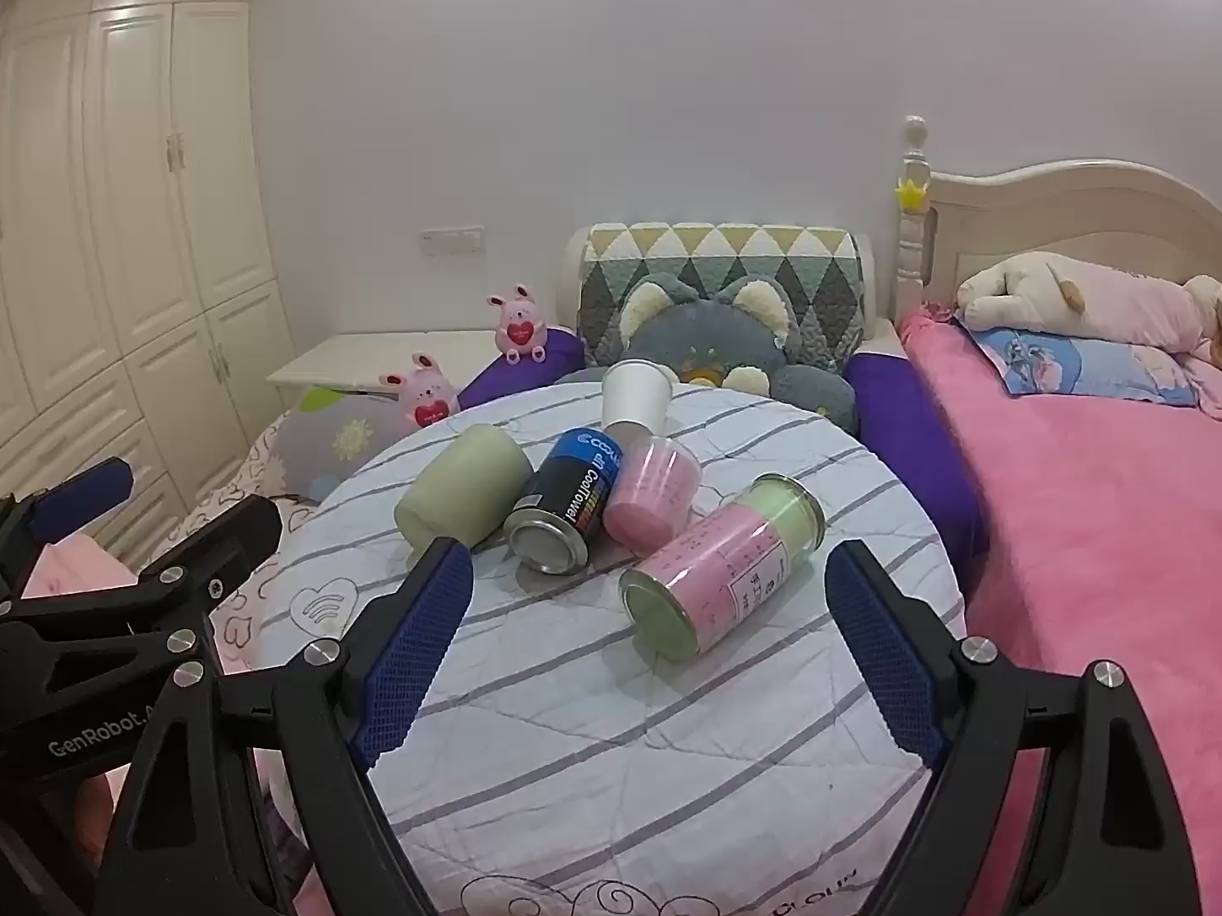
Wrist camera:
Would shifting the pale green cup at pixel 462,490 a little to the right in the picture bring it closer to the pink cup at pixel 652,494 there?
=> Yes.
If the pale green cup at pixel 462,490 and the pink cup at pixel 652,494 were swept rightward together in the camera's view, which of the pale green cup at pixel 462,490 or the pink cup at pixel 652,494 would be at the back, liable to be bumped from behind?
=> The pale green cup.
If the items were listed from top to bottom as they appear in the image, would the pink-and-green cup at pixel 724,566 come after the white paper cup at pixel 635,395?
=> Yes.
